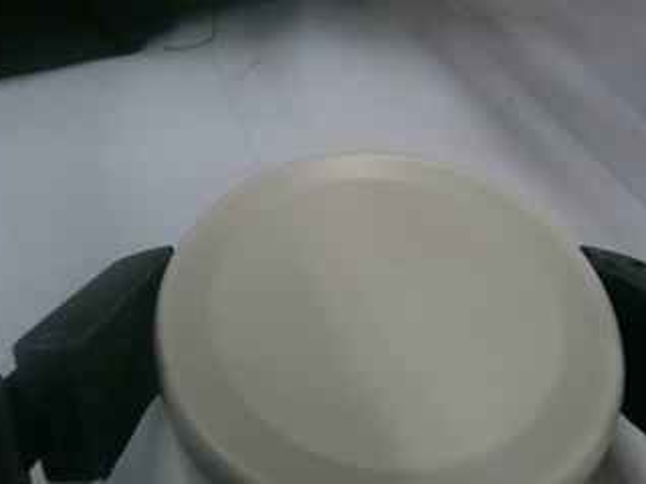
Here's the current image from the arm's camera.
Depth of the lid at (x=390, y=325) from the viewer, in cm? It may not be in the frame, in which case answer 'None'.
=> I'd say 7.3 cm.
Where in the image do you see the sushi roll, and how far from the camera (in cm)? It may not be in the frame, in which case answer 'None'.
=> None
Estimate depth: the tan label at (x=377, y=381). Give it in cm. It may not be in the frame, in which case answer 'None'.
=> None
